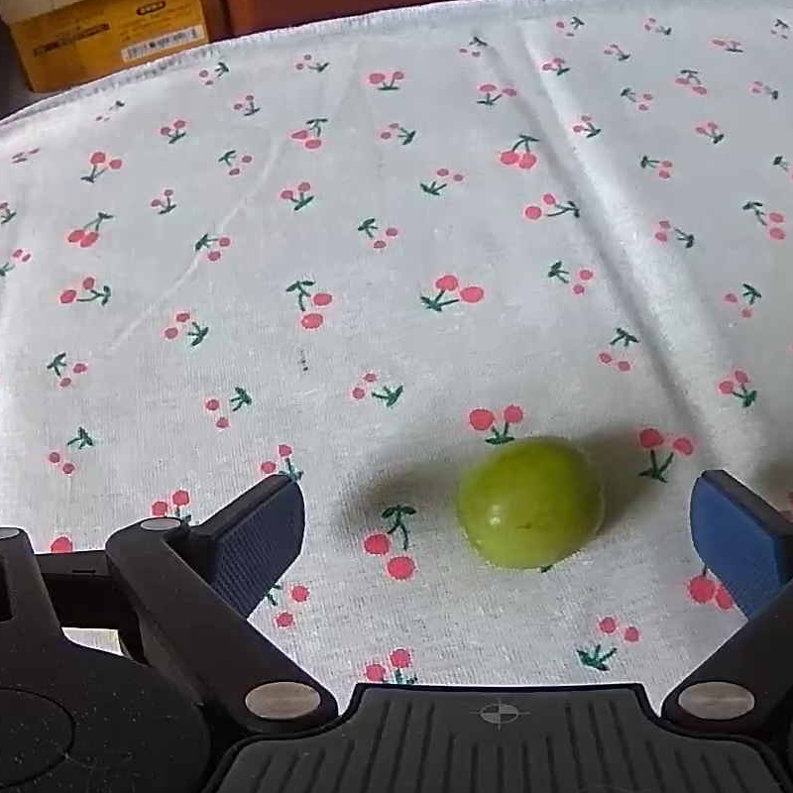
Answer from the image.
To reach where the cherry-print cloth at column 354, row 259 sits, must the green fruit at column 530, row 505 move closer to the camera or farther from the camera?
Farther.
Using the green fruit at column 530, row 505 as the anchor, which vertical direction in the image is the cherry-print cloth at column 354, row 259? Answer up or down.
Up.
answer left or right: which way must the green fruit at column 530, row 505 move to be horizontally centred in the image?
Left.
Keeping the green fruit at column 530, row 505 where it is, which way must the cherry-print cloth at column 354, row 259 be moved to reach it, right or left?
Right.
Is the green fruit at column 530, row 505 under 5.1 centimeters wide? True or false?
True.
